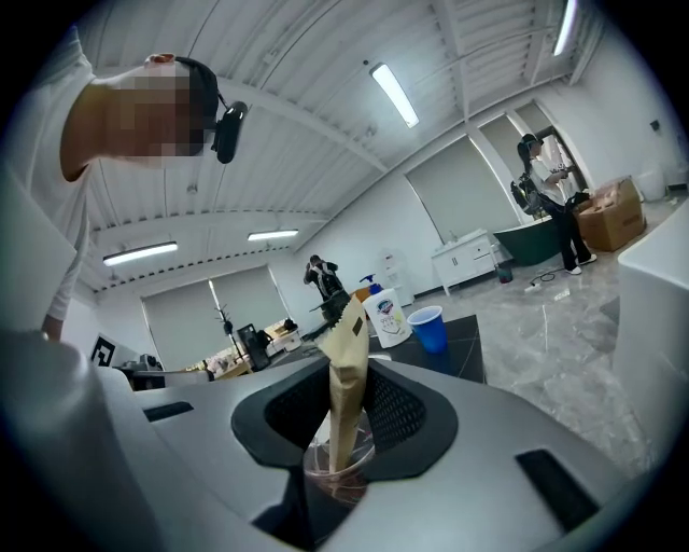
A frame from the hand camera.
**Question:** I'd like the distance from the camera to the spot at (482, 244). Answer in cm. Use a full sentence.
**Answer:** In this image, the depth of the spot at (482, 244) is roughly 204.9 cm.

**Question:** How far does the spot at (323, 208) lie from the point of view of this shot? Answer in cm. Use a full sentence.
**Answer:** Seen from the camera, the spot at (323, 208) lies at a depth of 380.1 cm.

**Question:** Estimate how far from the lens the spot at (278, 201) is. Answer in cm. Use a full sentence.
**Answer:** The spot at (278, 201) sits 272.2 cm from the camera.

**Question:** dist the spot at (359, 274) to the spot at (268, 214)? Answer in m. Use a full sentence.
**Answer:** Going straight from the spot at (359, 274) to the spot at (268, 214) covers 2.514 m.

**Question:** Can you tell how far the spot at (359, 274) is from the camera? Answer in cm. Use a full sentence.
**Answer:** The spot at (359, 274) appears at a camera distance of 414.1 cm.

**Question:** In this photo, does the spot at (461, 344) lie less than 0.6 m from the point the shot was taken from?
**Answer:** Yes

